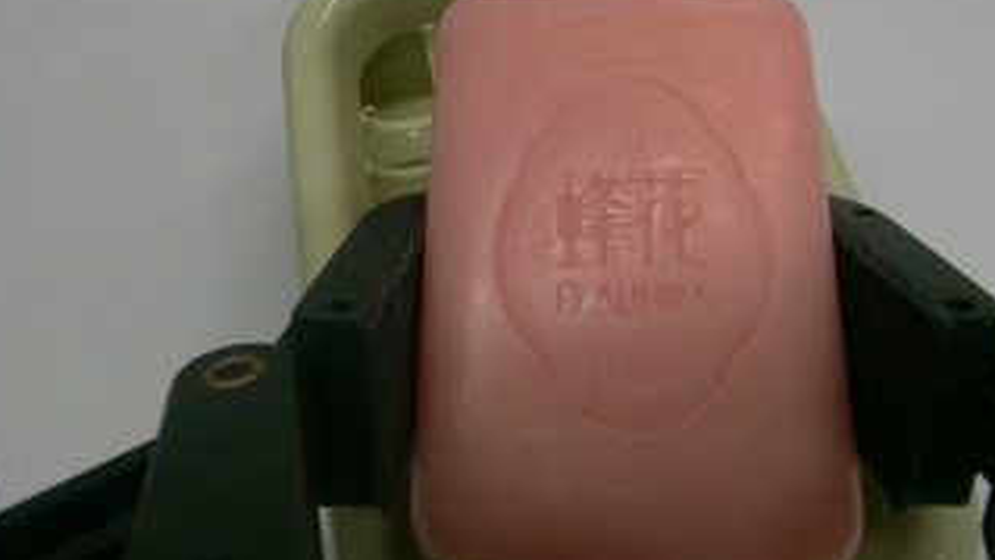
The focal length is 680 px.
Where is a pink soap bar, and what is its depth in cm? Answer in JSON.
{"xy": [633, 433], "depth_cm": 7.4}
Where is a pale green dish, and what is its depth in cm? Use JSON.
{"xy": [358, 57], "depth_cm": 12.0}
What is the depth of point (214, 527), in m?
0.048
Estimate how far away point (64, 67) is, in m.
0.145
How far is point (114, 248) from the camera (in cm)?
13.1
